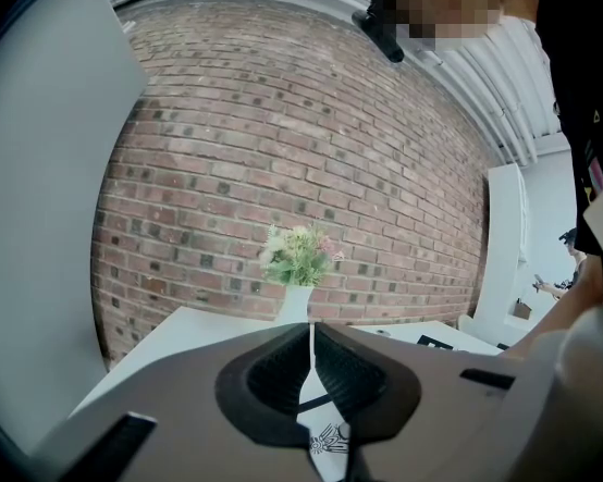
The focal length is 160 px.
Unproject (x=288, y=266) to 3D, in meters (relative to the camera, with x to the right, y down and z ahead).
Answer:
(-0.023, 0.045, 0.295)

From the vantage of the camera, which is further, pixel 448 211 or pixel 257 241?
pixel 448 211

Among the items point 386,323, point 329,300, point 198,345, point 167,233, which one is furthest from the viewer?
point 386,323

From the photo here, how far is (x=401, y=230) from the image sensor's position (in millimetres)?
675

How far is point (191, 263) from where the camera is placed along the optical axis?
0.49m

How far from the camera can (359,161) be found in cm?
61.5

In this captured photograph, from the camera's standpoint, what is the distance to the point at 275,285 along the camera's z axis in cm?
55.4

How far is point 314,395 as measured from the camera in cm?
25.1

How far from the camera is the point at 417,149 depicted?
696 mm

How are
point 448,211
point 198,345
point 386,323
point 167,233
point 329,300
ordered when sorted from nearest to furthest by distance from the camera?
point 198,345 < point 167,233 < point 329,300 < point 386,323 < point 448,211

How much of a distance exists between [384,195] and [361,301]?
1.547ft

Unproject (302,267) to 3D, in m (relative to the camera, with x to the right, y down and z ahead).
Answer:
(0.001, 0.048, 0.297)

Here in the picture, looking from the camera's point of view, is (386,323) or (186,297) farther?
(386,323)

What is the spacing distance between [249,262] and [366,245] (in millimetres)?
447

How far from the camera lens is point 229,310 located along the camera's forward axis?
522 millimetres

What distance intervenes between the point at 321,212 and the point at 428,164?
0.72m

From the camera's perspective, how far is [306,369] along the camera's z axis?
0.303ft

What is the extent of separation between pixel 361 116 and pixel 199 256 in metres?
0.86

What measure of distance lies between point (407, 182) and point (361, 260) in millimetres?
456

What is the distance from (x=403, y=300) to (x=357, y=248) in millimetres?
393

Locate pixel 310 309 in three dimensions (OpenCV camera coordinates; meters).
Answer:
(0.033, 0.259, 0.589)

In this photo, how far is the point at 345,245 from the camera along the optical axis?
611 mm

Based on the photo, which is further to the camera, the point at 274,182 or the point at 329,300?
the point at 329,300
